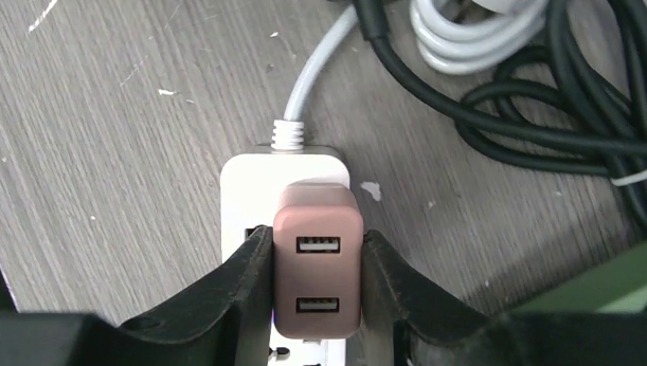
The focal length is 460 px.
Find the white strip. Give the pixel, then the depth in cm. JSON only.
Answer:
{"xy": [285, 177], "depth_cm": 16.9}

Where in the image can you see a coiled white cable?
[497,13]

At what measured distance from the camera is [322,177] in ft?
0.56

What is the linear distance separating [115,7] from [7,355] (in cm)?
21.6

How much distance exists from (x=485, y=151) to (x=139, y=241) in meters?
0.17

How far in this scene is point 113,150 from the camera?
219 mm

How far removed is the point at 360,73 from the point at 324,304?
0.11m

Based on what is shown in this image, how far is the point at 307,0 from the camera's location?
0.666 feet

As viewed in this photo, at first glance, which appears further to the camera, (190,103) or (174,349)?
(190,103)

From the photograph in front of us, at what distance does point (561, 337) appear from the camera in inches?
1.26

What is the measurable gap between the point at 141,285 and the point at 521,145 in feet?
0.62

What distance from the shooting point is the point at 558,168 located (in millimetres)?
193

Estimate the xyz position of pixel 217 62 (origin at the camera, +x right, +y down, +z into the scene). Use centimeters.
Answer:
(-4.8, -5.5, 21.0)

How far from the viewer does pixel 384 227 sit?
0.691ft

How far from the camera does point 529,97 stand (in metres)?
0.18

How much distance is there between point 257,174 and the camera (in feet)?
0.56

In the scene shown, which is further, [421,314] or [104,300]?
[104,300]

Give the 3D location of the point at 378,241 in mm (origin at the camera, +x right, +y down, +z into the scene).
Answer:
(15, 16, 127)

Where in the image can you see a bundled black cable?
(603, 109)

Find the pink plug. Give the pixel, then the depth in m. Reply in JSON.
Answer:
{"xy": [317, 267], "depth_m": 0.126}

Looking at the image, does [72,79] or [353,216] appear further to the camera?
[72,79]
